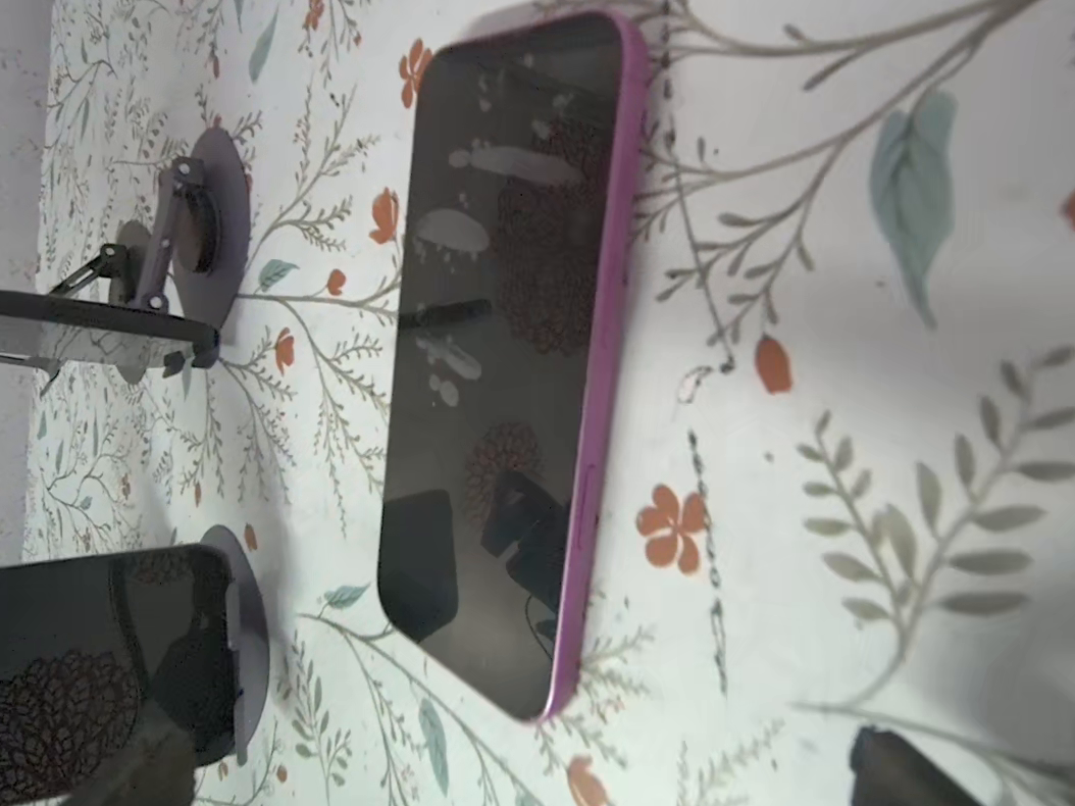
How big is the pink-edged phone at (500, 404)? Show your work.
True span ≈ 14.5 cm
Edge pixels: (473, 686), (538, 25)
Span in pixels = √((538 − 473)² + (686 − 25)²) = 664 px
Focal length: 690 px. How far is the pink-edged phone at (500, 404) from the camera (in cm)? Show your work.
Distance from the camera = focal length × true span ÷ span in pixels = 690 × 14.5 ÷ 664 = 15.1 cm
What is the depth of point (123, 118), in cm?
40.0
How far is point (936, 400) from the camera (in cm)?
10.4
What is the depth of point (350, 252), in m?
0.224
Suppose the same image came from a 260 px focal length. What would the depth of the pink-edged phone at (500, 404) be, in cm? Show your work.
Distance from the camera = focal length × true span ÷ span in pixels = 260 × 14.5 ÷ 664 = 5.7 cm
